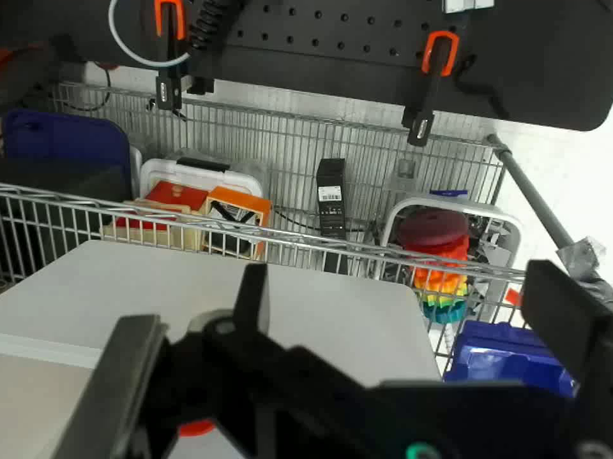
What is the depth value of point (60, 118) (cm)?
It's roughly 102.6cm from the lens.
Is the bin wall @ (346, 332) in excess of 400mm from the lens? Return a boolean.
True
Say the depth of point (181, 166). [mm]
1058mm or so.
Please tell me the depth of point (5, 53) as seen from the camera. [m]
About 1.073m.
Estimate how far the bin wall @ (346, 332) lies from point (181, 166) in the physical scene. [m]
They're about 0.689m apart.
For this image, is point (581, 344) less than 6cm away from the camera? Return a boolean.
False
